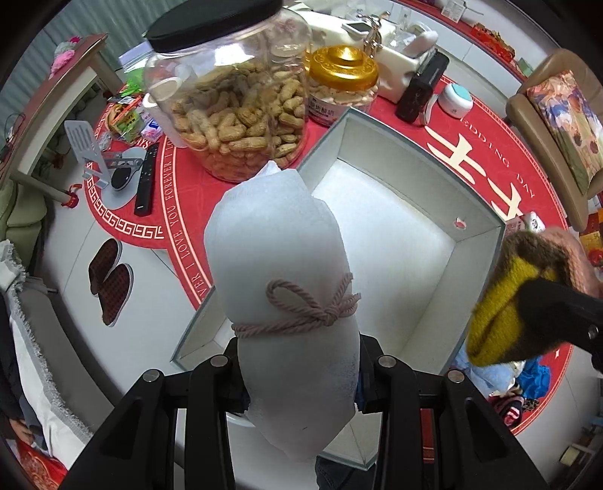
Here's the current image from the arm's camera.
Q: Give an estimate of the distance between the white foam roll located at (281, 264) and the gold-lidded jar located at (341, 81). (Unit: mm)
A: Close to 254 millimetres.
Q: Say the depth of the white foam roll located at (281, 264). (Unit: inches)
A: Approximately 2.8 inches.
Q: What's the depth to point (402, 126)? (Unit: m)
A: Looks like 0.299 metres.
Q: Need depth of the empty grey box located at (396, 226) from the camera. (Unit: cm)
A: I'd say 27.4 centimetres.
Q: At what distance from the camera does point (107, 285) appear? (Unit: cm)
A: Point (107, 285) sits about 63.5 centimetres away.
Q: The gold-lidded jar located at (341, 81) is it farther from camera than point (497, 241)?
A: yes
